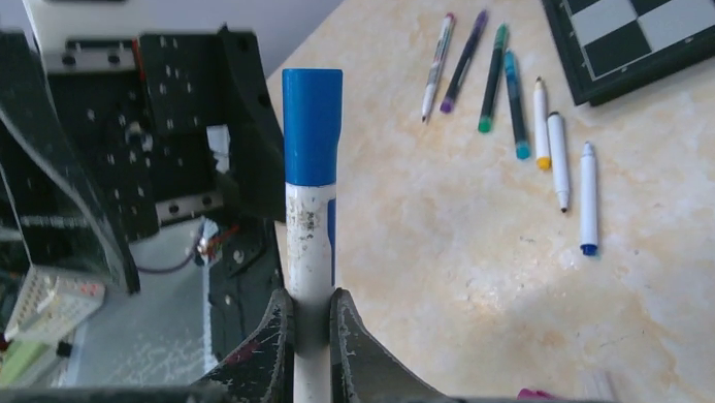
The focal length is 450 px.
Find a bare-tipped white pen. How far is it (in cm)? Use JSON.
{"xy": [556, 121], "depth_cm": 32.9}
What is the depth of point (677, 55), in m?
0.277
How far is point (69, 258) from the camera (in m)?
0.197
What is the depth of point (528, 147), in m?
0.341
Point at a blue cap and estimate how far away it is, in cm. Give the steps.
Position in the image: (310, 85)
Endpoints: (312, 69), (312, 186)
Apparent size = 186 - 69 = 117 px
True size: about 3.0 cm
Distance from the camera = focal length * true size / apparent size = 450 * 3.0 / 117 = 11.5 cm
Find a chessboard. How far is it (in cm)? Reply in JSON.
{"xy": [631, 32], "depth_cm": 30.4}
